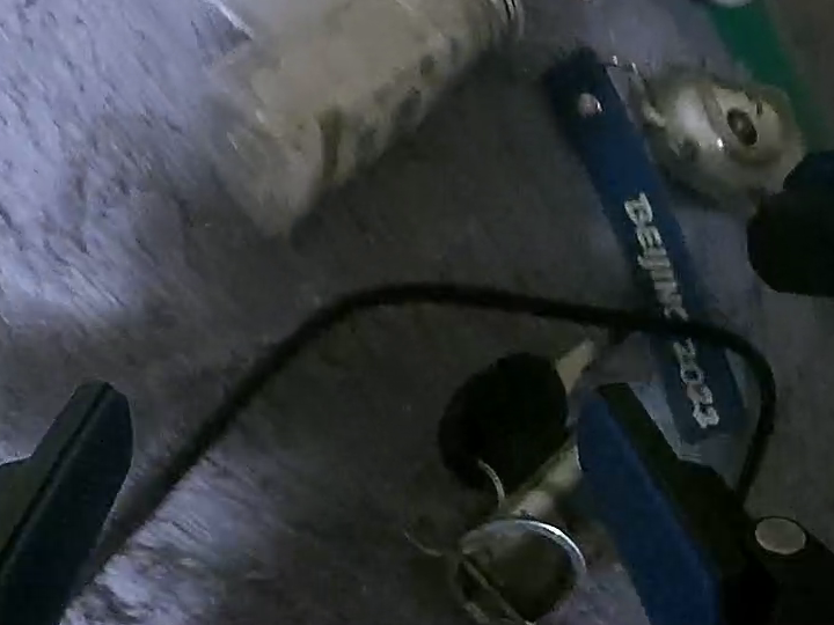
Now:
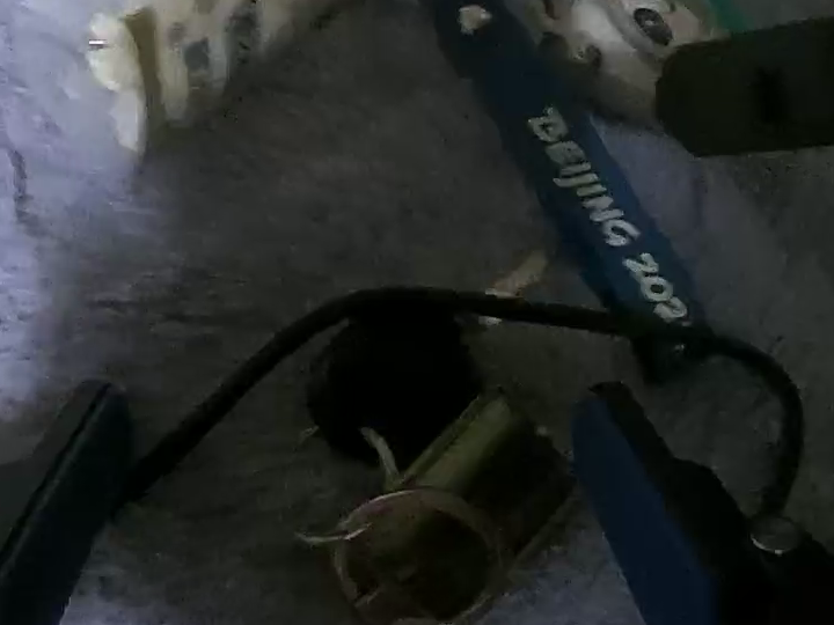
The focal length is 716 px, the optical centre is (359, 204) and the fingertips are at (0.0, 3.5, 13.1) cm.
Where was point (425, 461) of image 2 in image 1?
[525, 490]
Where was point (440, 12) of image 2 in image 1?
[558, 94]
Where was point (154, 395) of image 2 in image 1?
[306, 428]
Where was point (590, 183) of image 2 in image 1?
[664, 267]
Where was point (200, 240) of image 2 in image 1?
[348, 292]
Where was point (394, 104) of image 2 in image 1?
[513, 178]
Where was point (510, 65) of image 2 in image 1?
[613, 148]
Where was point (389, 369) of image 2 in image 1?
[501, 411]
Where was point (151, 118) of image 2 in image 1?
[320, 188]
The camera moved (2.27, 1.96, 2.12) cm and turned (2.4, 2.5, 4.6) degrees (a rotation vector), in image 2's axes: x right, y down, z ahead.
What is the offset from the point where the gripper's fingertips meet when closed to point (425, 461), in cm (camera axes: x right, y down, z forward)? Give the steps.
In image 1: (525, 490)
Lens distortion: too large to triangulate
Depth by eye ~ 12.0 cm
Right of the camera ~ 1.2 cm
Down from the camera ~ 4.5 cm
Offset = (right, down, depth) - fingertips = (1.2, 4.5, 12.0) - (0.0, 3.5, 13.1) = (1.2, 1.0, -1.1) cm
Between the fingers? yes
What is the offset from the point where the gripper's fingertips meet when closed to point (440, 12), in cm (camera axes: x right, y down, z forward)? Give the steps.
In image 1: (558, 94)
Lens distortion: small
With the camera's turn undone = (558, 94) rotated by (-2.4, -2.5, -4.6) degrees = (516, 111)
Parallax in y = 111 - 12 = 99 px
Pixels from centre = 111 - 204 = -93 px
Depth = (focal length * move down - pixels from centre * move ahead) / parallax = (716 * 1.96 - (-93) * 2.12) / 99 = (1403.36 - (-197.16)) / 99 = 1600.52 / 99 = 16.2 cm
Right of the camera ~ 1.9 cm
Down from the camera ~ -4.5 cm
Offset = (right, down, depth) - fingertips = (1.9, -4.5, 16.2) - (0.0, 3.5, 13.1) = (1.9, -8.0, 3.1) cm
Between the fingers? no
